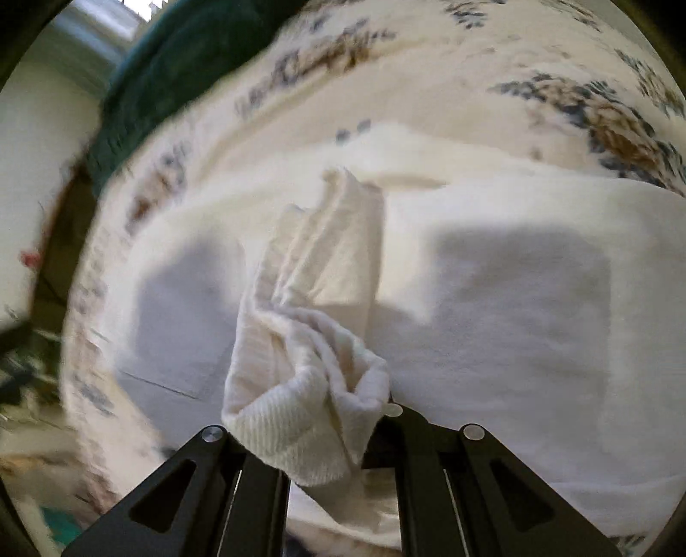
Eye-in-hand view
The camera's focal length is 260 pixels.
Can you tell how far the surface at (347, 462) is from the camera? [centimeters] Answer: About 6.7 cm
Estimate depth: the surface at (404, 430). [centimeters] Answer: About 6.9 cm
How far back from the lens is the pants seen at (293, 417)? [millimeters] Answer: About 61 mm
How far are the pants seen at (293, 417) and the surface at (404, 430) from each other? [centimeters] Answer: About 3.4 cm
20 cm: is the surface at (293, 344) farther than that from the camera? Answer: No
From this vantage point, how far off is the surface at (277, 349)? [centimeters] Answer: About 9.9 cm
